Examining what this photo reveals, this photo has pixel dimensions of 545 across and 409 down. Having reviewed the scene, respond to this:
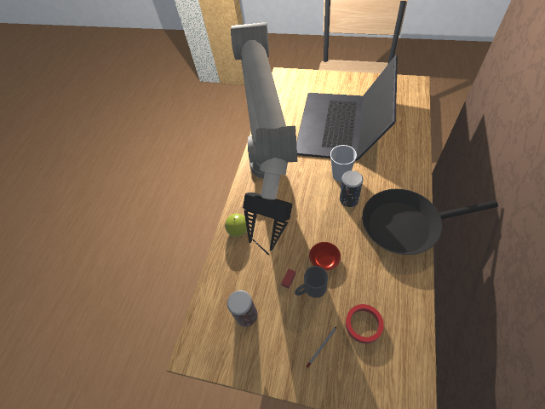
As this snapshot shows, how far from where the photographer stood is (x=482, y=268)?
1.142 meters

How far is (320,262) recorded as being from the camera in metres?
1.074

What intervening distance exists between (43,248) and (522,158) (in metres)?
2.423

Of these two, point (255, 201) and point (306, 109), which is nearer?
point (255, 201)

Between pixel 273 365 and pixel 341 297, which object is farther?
pixel 341 297

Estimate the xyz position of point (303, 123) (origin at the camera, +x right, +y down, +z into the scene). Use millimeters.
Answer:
(125, -325, 1400)

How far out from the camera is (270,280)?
106.0 cm

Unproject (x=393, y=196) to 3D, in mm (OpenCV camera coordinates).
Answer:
(405, -27, 1157)

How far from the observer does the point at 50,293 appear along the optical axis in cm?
194.4

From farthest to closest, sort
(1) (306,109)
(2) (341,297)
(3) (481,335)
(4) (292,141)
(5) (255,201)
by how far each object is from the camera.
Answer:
(1) (306,109)
(3) (481,335)
(2) (341,297)
(5) (255,201)
(4) (292,141)

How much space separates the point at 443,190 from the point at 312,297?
1079 mm

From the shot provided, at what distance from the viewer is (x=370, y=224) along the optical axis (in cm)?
112.9

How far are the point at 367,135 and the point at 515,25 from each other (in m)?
0.583

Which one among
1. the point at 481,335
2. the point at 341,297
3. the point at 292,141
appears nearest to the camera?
the point at 292,141

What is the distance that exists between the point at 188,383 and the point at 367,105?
4.823ft

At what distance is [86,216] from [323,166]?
1.675 meters

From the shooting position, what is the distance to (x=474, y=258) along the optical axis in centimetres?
121.7

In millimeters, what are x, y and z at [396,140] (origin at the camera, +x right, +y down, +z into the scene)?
(472, -245, 1322)

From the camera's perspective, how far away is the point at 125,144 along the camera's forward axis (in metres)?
2.548

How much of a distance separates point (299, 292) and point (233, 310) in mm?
206

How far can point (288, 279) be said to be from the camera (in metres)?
1.036

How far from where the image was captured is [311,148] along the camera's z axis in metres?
1.323

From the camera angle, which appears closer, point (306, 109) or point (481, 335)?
point (481, 335)
